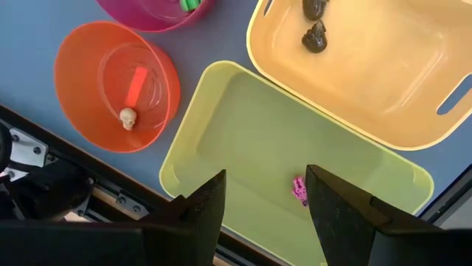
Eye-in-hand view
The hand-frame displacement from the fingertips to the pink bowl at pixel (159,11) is 86 millimetres to the left, 90 millimetres up and 158 millimetres forward.
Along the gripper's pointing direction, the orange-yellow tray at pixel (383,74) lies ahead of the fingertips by 118 millimetres.
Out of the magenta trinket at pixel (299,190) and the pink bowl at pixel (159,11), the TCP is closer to the magenta trinket.
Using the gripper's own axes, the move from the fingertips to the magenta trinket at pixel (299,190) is 54 millimetres to the right, 83 millimetres down and 119 millimetres forward.
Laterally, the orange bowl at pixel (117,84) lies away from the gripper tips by 144 millimetres to the left.
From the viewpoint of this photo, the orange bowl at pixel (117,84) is 262 millimetres away.
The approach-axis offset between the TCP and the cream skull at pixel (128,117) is 151 millimetres.
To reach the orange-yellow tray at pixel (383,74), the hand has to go right.
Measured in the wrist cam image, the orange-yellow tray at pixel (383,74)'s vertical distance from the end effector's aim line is 35 millimetres up.
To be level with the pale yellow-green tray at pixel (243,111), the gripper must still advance 142 millimetres.
